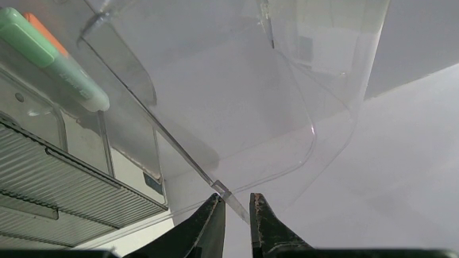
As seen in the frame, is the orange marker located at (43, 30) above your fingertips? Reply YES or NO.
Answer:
YES
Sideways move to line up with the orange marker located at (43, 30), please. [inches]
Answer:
6.8 inches left
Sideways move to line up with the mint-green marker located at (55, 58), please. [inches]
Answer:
6.6 inches left
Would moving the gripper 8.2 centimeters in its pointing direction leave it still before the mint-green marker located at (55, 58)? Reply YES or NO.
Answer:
YES
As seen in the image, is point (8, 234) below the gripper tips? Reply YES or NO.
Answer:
YES
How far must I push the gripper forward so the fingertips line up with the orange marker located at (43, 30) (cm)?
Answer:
17.6 centimeters
